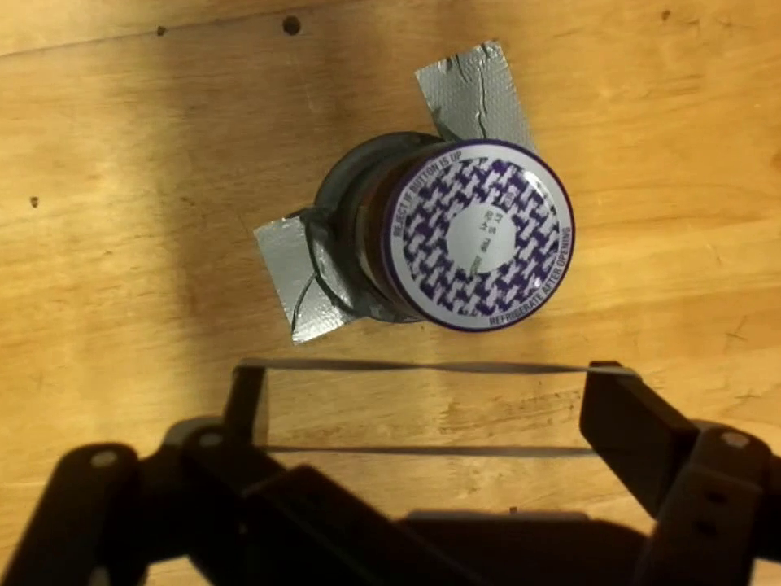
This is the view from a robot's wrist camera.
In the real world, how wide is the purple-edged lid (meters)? 0.066 m
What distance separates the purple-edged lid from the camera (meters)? 0.204 m
